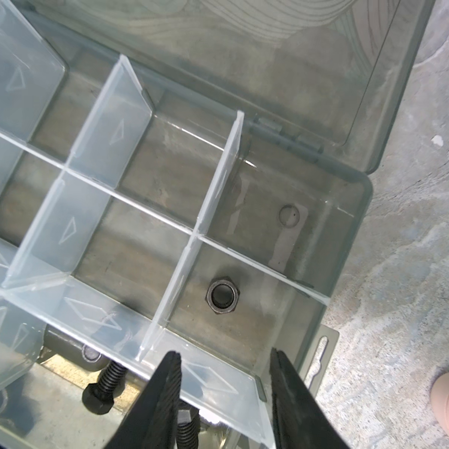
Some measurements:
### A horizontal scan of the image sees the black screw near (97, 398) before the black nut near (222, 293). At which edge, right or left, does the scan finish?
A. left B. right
B.

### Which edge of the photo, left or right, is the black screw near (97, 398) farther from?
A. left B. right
B.

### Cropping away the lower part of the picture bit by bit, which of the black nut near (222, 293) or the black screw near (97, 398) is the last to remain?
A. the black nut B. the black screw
A.

